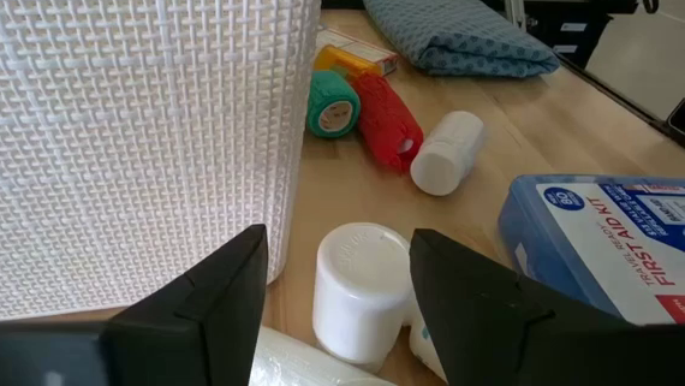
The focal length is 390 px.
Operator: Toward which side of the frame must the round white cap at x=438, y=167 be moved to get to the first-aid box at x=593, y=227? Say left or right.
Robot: Right.
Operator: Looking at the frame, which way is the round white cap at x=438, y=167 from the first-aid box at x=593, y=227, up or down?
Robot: Up.
